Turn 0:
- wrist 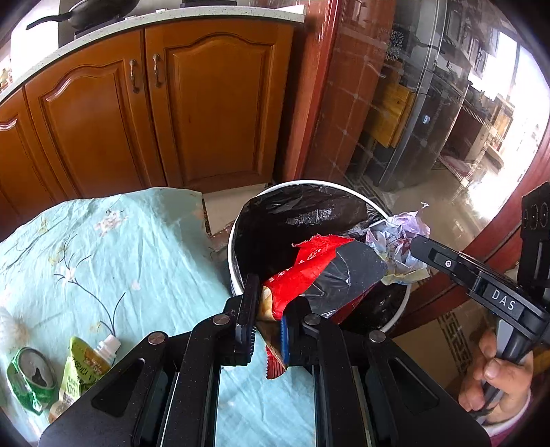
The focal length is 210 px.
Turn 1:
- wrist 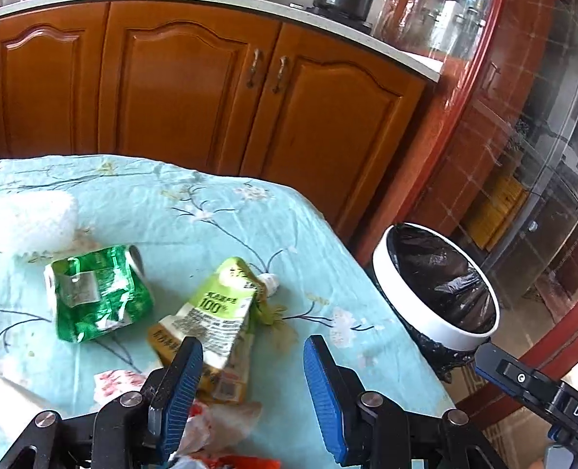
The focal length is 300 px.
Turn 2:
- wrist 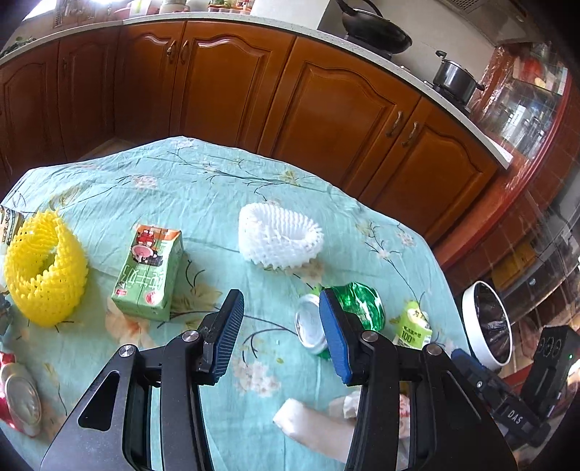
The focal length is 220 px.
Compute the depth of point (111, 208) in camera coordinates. 221 mm.
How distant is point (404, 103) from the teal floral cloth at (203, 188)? 696 mm.
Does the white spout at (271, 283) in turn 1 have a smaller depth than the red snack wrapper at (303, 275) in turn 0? Nope.
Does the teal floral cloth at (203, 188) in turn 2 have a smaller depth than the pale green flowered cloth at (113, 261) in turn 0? Nope.
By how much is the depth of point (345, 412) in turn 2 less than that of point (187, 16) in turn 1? 424 mm.
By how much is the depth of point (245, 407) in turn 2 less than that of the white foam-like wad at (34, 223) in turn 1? 38 mm.
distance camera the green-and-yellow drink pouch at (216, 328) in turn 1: 195 mm.
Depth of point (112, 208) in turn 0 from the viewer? 252 mm.
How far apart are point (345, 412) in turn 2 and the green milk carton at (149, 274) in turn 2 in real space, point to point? 220 mm.
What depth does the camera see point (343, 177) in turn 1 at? 956 mm.
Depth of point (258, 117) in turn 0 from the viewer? 692 mm.
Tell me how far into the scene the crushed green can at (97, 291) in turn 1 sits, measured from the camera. 182 mm.
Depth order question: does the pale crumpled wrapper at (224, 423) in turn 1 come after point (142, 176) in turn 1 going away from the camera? Nope.
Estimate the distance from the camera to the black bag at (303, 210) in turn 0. 257 mm.
